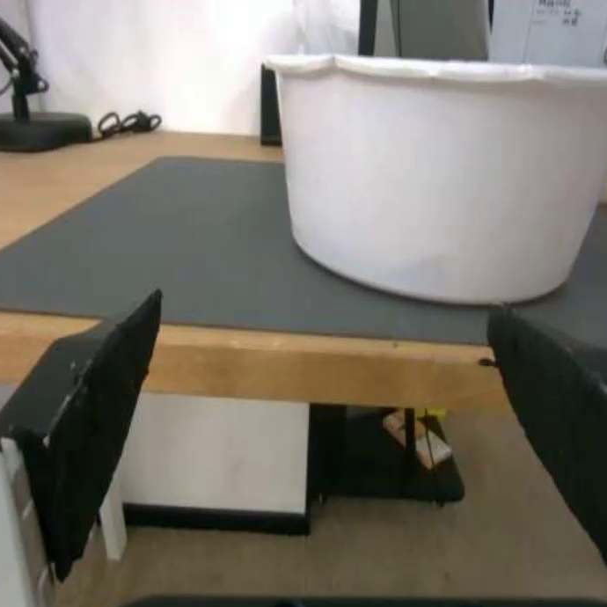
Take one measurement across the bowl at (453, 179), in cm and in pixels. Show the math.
Physical size ≈ 17.9 cm
Edge pixels: (285, 172), (605, 187)
Size in pixels = sqrt((605 - 285)^2 + (187 - 172)^2) = 320 px
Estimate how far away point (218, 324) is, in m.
0.22
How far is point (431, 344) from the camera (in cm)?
21.1
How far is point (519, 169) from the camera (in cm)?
20.4
